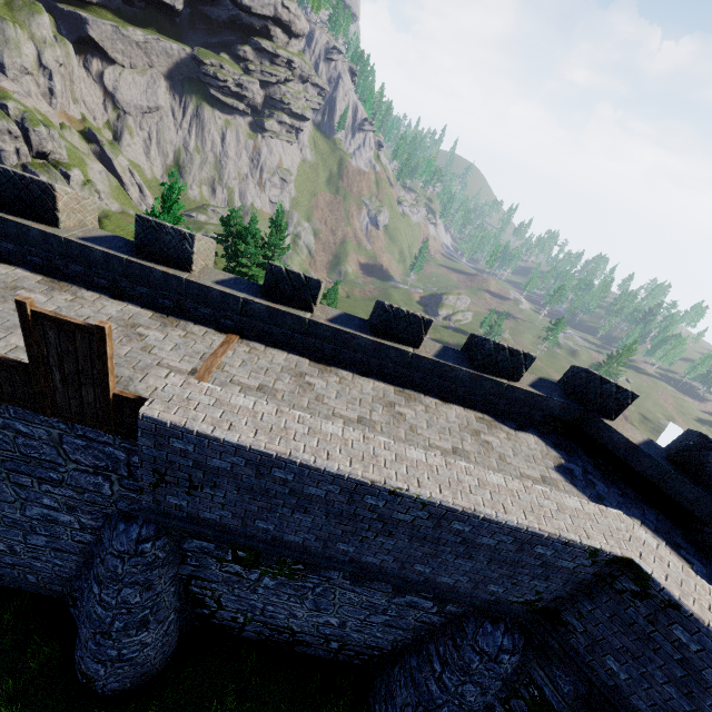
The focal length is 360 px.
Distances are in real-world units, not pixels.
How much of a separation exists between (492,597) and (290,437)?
17.3 ft

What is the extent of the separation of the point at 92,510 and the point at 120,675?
4353mm

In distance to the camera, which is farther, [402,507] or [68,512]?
[68,512]

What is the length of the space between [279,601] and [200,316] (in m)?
7.44

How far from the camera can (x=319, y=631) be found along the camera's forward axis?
983cm

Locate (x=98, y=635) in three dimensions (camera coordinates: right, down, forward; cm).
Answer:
(-567, 616, 784)

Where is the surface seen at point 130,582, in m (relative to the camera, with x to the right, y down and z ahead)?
(-4.70, 4.72, 7.42)

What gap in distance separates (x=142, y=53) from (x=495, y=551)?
91.2 meters

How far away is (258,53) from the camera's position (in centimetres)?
7138

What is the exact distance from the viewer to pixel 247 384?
7645 mm

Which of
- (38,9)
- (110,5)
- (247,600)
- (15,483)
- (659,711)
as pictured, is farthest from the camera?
(110,5)

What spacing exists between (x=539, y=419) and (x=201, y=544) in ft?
29.7

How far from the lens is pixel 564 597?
22.2 feet

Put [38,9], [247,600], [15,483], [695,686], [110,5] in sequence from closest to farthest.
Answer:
[695,686], [15,483], [247,600], [38,9], [110,5]

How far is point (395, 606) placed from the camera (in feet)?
28.3

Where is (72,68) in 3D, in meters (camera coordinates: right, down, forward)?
(-46.58, -47.31, 58.56)

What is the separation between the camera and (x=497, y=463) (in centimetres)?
827

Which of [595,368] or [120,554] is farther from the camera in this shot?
[595,368]

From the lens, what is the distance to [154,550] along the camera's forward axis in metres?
7.41

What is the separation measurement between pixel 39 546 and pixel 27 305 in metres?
7.23

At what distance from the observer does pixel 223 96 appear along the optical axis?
71.4 m

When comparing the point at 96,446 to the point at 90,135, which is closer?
the point at 96,446

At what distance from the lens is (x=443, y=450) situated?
26.4 feet
